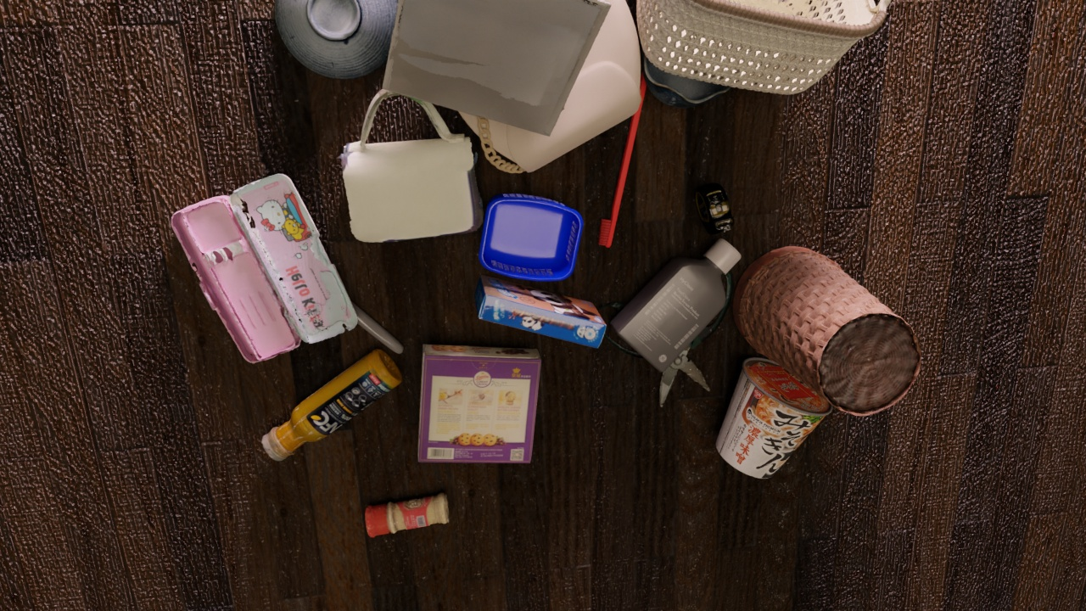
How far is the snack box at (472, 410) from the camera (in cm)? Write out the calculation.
Edge pixels: (420, 403), (537, 403)
True size ≈ 14.6 cm
Size in the image = 537 - 420 = 117 px
Focal length ≈ 780 px
Distance = focal length × true size / size in the image = 780 × 14.6 / 117 = 97.3 cm
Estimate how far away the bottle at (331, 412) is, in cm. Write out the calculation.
Edge pixels: (266, 453), (394, 361)
True size ≈ 19.6 cm
Size in the image = √((394 - 266)² + (453 - 361)²) = 158 px
Distance = focal length × true size / size in the image = 780 × 19.6 / 158 = 96.8 cm
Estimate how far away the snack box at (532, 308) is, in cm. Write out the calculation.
Edge pixels: (476, 296), (606, 328)
True size ≈ 16.2 cm
Size in the image = √((606 - 476)² + (328 - 296)²) = 134 px
Distance = focal length × true size / size in the image = 780 × 16.2 / 134 = 94.3 cm
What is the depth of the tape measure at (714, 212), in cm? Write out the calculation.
Edge pixels: (708, 183), (719, 234)
True size ≈ 6.3 cm
Size in the image = √((719 - 708)² + (234 - 183)²) = 52 px
Distance = focal length × true size / size in the image = 780 × 6.3 / 52 = 94.5 cm
